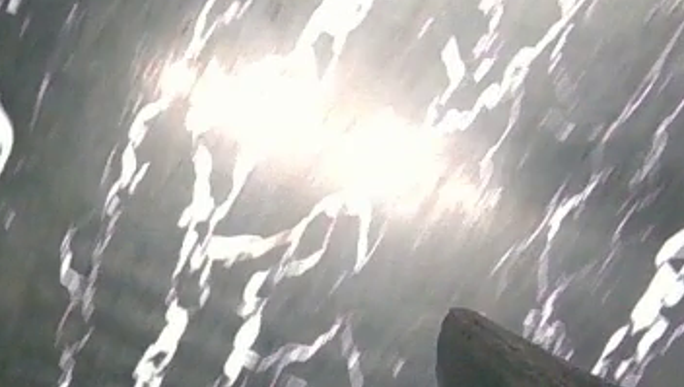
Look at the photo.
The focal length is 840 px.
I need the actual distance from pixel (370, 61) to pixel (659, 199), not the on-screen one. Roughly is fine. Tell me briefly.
Just about 14 cm.
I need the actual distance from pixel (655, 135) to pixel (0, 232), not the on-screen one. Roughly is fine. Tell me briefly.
Just about 28 cm.
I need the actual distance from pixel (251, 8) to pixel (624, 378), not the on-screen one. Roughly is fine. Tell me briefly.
Just about 25 cm.
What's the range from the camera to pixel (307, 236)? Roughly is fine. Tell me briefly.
Looks like 37 cm.
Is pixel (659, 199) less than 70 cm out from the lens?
yes
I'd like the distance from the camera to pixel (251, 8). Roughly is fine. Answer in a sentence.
It's 32 cm away.
